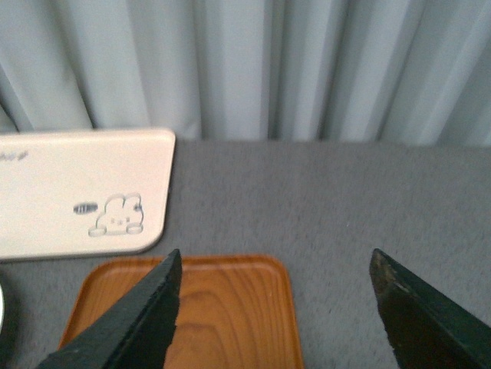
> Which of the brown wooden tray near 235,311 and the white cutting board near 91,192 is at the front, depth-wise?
The brown wooden tray sits closer.
